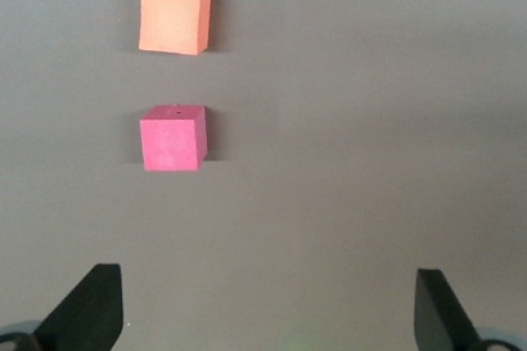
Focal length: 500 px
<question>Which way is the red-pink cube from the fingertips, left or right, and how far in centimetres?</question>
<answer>left by 12.9</answer>
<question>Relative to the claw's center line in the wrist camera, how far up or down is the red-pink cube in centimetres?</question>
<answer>up by 0.7</answer>
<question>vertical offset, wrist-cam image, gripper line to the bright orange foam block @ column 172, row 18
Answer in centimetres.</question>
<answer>up by 12.3</answer>
